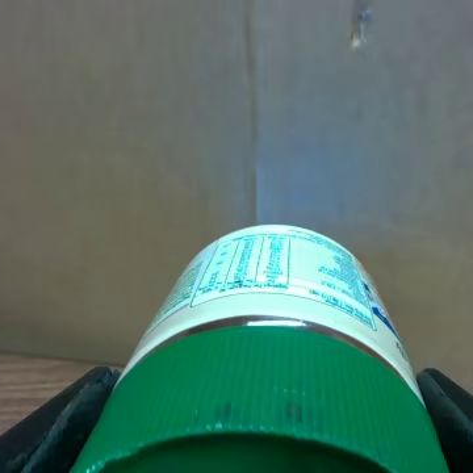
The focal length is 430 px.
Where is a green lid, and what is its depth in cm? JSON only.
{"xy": [260, 398], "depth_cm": 6.9}
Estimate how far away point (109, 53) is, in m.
0.194
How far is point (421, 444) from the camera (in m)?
0.069
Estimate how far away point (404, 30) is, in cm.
17.0
